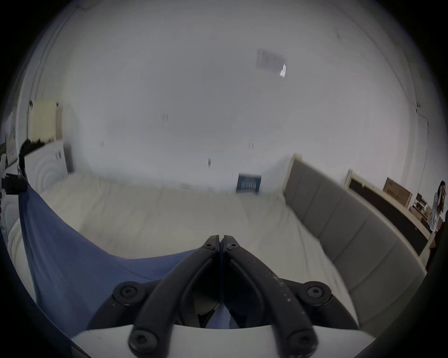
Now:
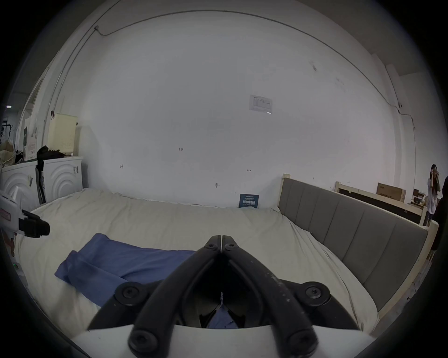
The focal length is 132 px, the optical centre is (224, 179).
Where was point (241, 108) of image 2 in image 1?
[245, 68]
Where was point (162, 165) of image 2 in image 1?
[144, 139]
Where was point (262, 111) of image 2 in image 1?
[273, 74]
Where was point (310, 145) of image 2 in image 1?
[327, 123]
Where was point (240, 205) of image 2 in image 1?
[238, 189]
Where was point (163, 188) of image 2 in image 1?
[147, 167]
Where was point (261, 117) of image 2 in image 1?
[271, 81]
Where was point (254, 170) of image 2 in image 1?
[258, 147]
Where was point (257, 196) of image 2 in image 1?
[259, 179]
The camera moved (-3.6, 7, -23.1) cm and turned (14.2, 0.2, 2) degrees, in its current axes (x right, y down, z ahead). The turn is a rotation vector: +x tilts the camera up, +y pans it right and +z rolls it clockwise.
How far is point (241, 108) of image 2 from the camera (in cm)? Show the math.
Same point in image 1: (245, 68)
Lens distortion: too large to triangulate
Depth by eye ~ 108.2 cm
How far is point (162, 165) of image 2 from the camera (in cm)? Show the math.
Same point in image 1: (144, 139)
Lens distortion: too large to triangulate
Depth by eye ~ 110.8 cm
